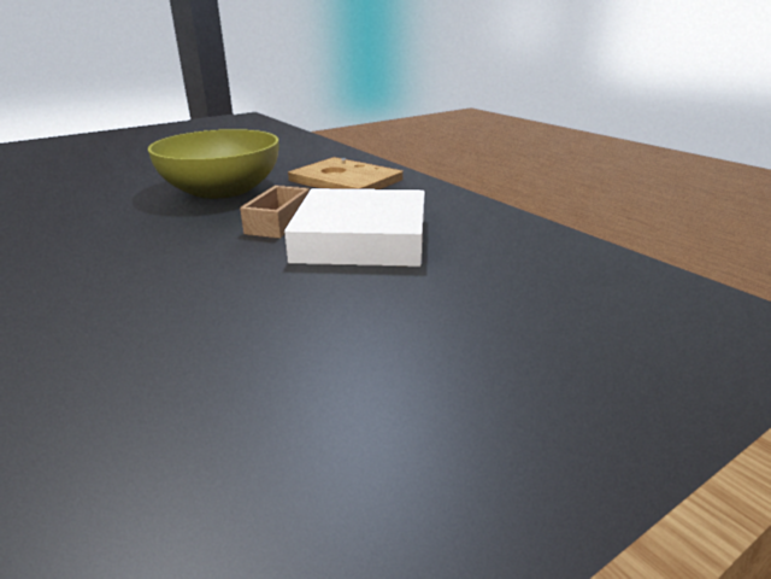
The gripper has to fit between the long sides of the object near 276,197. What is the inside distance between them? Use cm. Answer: 5.3
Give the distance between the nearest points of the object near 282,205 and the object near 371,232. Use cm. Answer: 1.3
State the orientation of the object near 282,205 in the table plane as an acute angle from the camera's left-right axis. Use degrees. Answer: 73
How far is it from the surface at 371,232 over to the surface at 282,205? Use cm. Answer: 19.1
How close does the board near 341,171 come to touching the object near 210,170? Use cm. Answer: 3.7
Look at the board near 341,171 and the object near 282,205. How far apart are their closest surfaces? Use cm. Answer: 10.9
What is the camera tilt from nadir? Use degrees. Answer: 62
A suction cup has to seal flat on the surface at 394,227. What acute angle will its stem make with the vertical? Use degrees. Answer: 1
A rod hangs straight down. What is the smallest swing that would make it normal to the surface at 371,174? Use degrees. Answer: 0
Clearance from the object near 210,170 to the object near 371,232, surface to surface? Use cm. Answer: 13.9
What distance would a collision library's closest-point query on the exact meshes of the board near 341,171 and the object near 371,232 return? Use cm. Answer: 10.5
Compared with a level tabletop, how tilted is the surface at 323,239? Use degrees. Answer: 90
